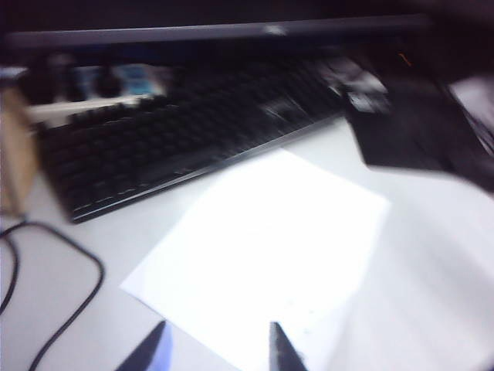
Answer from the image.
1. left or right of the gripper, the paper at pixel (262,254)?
right
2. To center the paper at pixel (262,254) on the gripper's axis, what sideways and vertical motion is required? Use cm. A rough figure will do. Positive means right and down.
(2, 18)
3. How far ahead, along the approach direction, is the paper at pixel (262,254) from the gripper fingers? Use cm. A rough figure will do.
25
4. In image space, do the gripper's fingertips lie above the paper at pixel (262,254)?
no
